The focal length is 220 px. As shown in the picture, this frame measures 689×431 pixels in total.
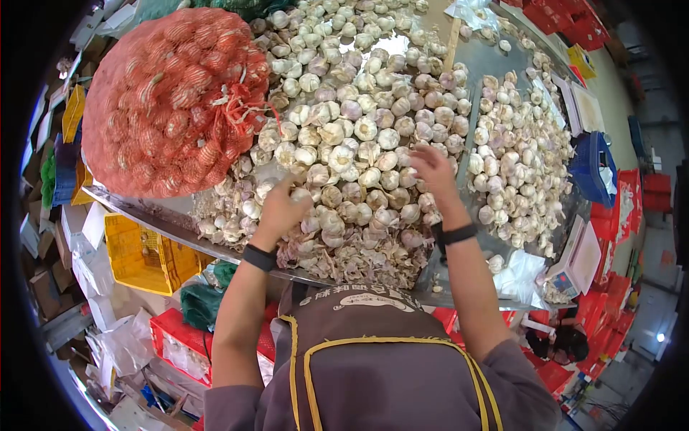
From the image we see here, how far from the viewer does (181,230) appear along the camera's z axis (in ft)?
1.56

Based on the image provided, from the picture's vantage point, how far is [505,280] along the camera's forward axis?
0.61 meters

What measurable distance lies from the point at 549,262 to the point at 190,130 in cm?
122.8

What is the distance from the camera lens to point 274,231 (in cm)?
35.2

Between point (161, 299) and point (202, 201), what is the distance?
1850mm

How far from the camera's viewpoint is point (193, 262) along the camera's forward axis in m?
0.95

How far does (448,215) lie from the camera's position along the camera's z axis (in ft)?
1.22

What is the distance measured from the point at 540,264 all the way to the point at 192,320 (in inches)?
87.27

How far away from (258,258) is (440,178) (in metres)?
0.34

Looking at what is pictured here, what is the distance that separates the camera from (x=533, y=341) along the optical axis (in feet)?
4.63

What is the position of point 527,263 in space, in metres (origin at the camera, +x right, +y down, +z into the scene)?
(0.624, 0.170, 0.620)

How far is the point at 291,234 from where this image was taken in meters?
0.50

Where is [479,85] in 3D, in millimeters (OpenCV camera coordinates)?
(399, -429, 544)

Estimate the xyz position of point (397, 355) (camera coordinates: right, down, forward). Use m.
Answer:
(0.041, 0.141, 0.190)

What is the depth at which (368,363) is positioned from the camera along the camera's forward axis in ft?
0.59

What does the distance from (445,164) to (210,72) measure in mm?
463

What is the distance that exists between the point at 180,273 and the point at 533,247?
161.6cm

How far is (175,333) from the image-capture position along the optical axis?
1.25 m

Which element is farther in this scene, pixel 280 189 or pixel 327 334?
pixel 280 189
